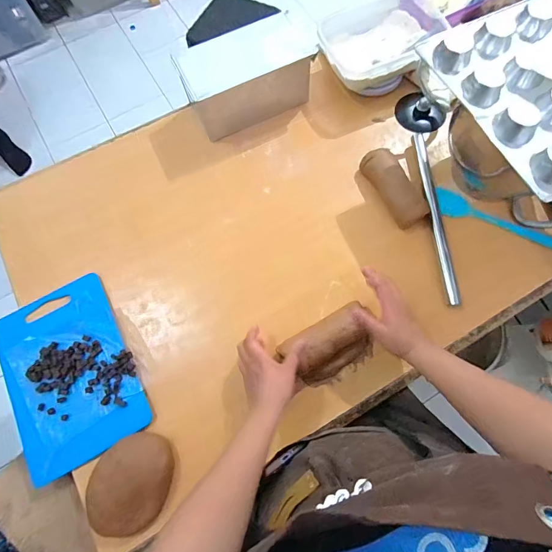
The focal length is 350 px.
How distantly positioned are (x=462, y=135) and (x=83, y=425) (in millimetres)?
768

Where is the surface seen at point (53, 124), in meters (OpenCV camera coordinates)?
(-1.040, -0.709, 1.677)

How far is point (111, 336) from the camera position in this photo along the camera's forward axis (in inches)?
24.66

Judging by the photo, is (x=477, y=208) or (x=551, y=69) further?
(x=477, y=208)

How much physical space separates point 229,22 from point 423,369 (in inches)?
51.78

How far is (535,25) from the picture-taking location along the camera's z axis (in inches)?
19.62

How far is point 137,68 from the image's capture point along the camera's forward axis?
5.746 feet

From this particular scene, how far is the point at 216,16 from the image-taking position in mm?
1215

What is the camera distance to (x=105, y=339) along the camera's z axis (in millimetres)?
623

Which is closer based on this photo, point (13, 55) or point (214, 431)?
point (214, 431)

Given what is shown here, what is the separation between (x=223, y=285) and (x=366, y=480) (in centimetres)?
43.3

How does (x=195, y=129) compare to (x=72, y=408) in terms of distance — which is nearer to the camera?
(x=72, y=408)

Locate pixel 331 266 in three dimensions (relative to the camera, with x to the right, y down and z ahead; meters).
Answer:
(0.104, -0.017, 0.654)

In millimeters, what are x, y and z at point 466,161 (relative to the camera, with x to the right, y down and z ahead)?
(324, -195, 583)

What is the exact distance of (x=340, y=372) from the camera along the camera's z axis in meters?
0.580

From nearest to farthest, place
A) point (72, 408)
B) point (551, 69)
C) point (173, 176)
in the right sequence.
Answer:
point (551, 69) < point (72, 408) < point (173, 176)

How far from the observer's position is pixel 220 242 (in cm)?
68.8

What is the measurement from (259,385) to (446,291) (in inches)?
13.89

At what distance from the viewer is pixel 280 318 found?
0.643m

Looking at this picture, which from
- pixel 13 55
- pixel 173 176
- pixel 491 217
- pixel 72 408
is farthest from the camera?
pixel 13 55

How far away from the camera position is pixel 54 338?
0.626 metres

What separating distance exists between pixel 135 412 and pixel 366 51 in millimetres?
816

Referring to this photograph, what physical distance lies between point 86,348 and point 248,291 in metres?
0.290
